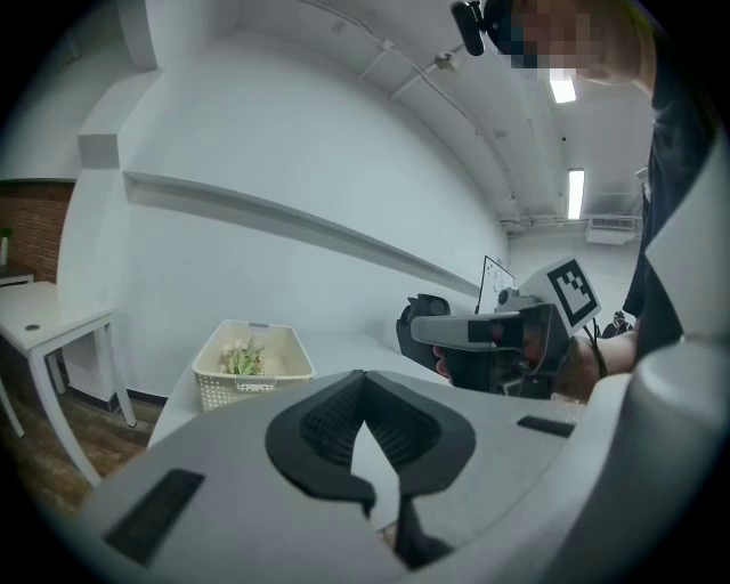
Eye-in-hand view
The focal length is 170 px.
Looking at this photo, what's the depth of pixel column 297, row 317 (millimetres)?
1139mm

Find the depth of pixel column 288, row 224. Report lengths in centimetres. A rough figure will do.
105cm

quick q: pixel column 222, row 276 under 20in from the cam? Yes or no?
no

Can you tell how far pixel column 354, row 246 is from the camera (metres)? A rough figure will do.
1.34m

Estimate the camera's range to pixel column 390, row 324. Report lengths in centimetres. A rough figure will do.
163cm

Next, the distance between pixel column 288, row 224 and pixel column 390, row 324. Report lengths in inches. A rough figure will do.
48in

